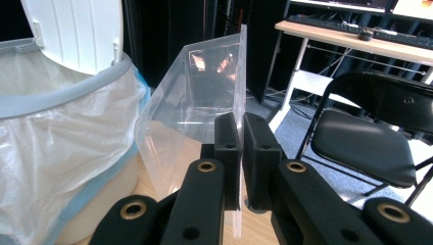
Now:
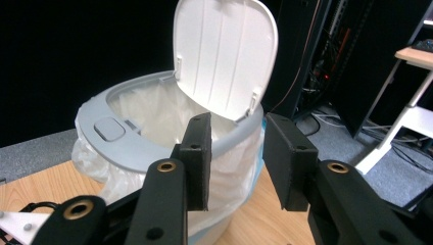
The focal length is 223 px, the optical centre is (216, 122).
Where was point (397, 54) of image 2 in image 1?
[276, 26]
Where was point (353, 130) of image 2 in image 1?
[259, 98]
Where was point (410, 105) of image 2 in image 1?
[295, 69]
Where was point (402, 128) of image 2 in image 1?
[295, 89]
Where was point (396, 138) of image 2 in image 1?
[292, 99]
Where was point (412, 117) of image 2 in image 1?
[299, 80]
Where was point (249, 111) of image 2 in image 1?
[114, 62]
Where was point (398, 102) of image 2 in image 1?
[288, 69]
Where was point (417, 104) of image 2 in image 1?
[300, 68]
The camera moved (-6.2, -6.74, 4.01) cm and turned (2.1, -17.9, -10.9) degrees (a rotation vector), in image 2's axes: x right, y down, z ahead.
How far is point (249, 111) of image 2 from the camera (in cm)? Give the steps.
In image 1: (114, 62)
Lens distortion: small
With the camera's turn undone = (114, 62) rotated by (-2.1, 17.9, 10.9) degrees = (201, 65)
Shift in x = 201 - 249 = -48 px
Pixels from centre = 201 - 216 = -15 px
Depth = (focal length × move right - pixels from centre × move ahead) / shift = (223 × (-6.2) - (-15) × 4.01) / (-48) = (-1382.6 - (-60.15)) / (-48) = -1322.45 / (-48) = 27.6 cm
